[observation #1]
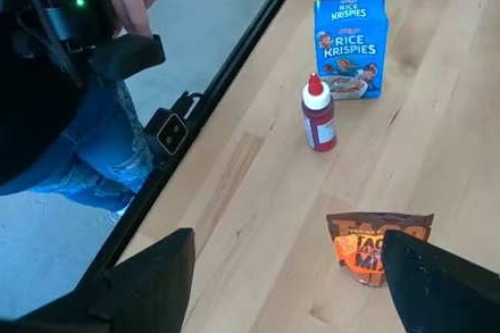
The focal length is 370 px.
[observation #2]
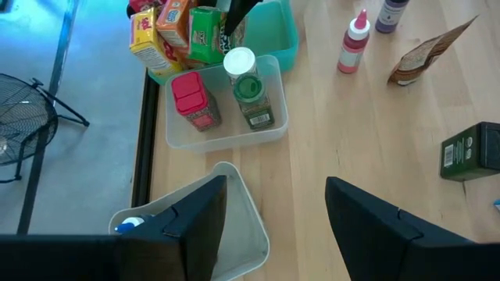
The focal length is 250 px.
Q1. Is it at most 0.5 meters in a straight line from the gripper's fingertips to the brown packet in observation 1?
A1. yes

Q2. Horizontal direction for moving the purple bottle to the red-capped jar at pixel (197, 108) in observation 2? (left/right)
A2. left

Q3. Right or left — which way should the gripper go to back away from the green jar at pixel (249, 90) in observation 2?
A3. right

